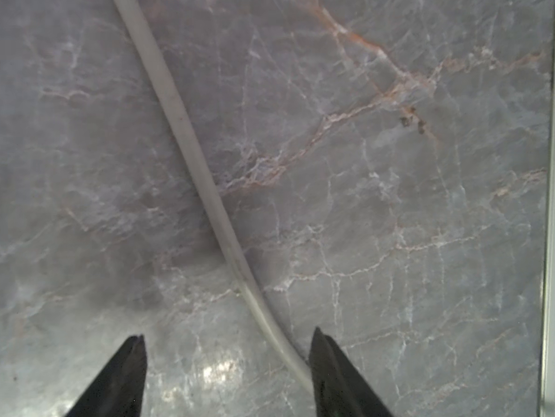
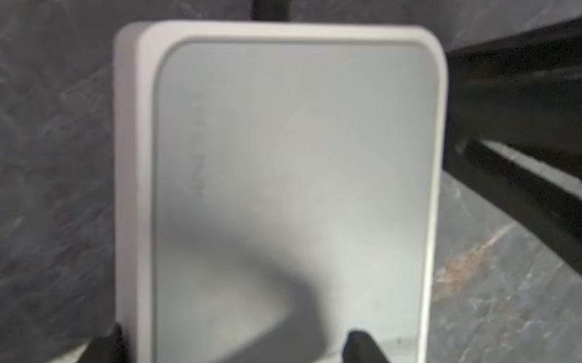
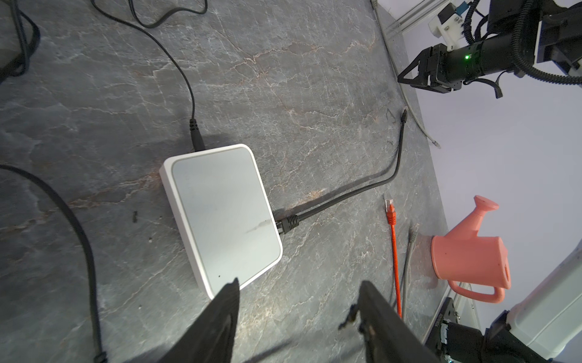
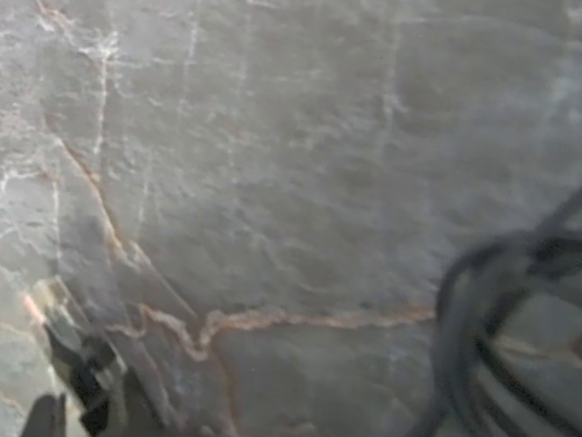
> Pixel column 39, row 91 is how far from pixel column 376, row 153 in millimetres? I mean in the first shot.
115 millimeters
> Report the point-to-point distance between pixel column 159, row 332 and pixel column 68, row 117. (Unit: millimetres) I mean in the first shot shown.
74 millimeters
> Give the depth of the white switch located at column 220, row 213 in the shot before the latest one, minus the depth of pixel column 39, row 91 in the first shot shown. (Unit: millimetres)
81 millimeters
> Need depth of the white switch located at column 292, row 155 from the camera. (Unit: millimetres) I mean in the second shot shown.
93 millimeters
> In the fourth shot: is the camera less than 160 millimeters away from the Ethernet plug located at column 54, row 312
yes
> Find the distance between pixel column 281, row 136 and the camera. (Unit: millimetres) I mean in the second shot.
91 millimeters
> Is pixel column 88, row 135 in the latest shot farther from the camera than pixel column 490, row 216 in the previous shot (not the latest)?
no
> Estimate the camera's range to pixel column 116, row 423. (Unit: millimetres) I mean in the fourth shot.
110 millimeters
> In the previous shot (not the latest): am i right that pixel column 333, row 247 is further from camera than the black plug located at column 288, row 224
yes
